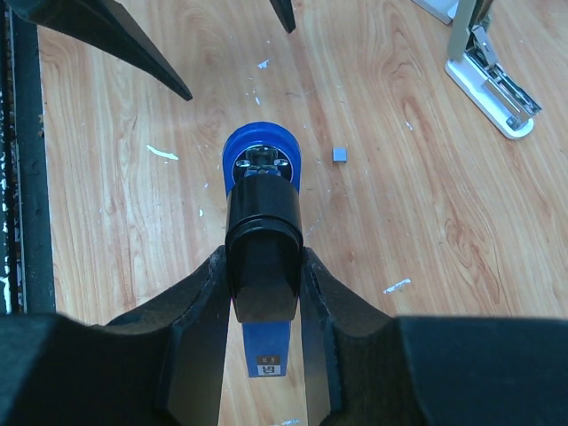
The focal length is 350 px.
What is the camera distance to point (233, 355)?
11.39 inches

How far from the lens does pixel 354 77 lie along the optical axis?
0.354 m

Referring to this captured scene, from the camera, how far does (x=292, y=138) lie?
158 millimetres

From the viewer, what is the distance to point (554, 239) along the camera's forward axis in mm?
315

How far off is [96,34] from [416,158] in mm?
278

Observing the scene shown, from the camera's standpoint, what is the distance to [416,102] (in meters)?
0.347

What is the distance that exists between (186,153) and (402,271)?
0.228 meters

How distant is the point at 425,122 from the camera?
0.342m

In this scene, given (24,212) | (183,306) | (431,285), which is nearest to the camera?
(183,306)

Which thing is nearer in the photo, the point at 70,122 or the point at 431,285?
the point at 431,285

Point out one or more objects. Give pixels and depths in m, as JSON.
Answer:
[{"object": "stapler", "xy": [262, 160], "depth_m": 0.151}]

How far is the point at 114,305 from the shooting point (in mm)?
298

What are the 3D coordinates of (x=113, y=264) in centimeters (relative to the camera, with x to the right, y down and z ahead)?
(-15.0, 4.8, 30.6)

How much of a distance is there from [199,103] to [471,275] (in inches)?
11.98

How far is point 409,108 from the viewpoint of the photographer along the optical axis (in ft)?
1.134

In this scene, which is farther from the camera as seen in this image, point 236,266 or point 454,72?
point 454,72

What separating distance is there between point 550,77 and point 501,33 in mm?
69

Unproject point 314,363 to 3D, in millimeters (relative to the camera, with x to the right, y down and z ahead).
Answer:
(7, 34, 76)
